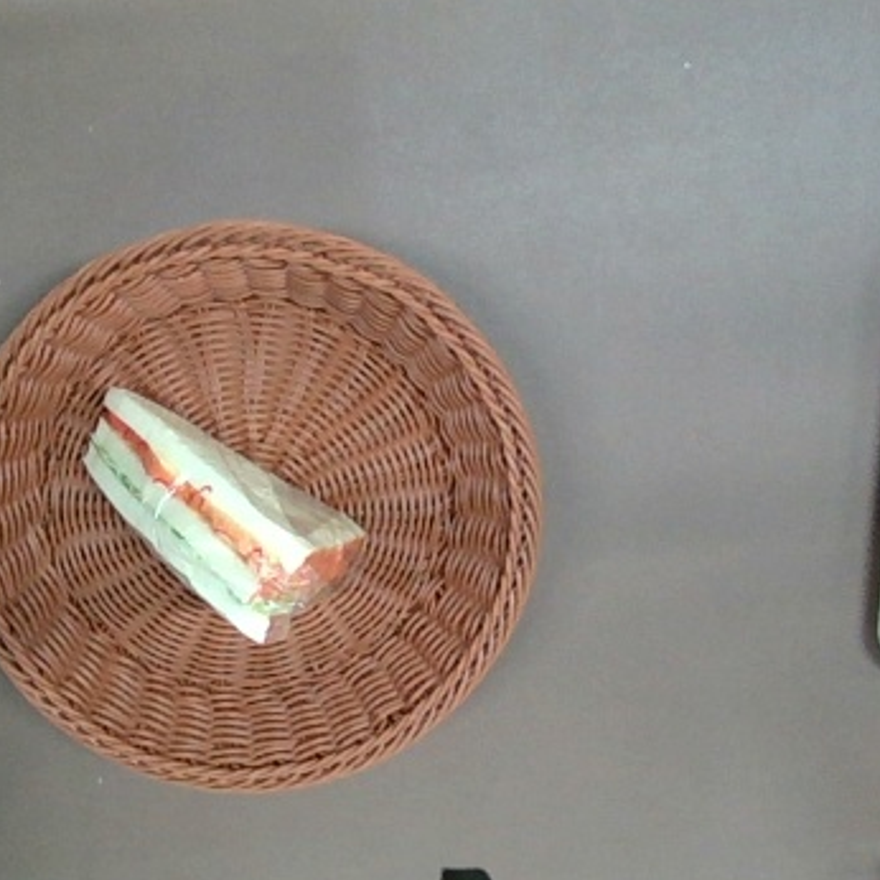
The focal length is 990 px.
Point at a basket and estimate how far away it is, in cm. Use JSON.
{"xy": [26, 609], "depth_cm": 51.3}
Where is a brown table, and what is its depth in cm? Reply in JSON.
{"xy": [624, 49], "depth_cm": 50.1}
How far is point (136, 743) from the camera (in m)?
0.521
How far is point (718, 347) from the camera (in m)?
0.539
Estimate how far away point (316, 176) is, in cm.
50.7
